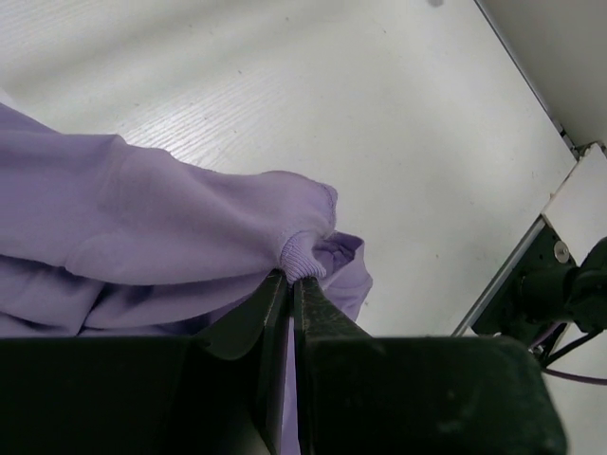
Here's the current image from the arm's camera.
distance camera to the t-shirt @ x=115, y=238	22.6 cm
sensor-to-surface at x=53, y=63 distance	29.0 cm
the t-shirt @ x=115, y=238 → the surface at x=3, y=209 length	6.9 cm
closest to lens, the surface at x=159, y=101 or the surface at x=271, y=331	The surface at x=271, y=331
